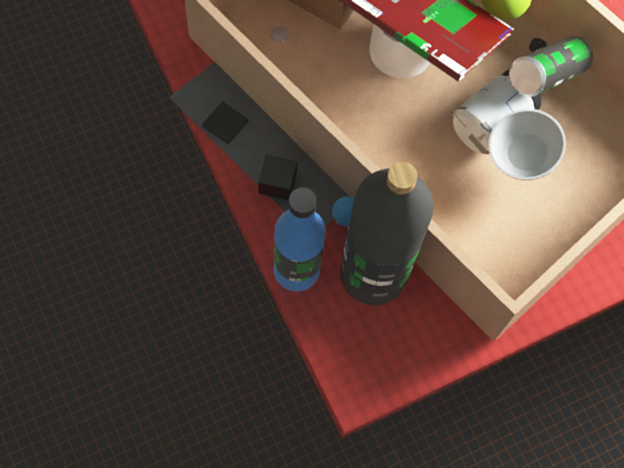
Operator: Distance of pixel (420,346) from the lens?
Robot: Approximately 1.34 m
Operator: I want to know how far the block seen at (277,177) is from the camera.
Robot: Approximately 1.37 m
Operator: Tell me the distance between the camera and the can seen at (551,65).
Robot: Approximately 1.35 m
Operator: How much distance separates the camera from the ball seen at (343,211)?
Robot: Approximately 1.36 m
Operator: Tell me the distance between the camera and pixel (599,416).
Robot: Approximately 2.00 m
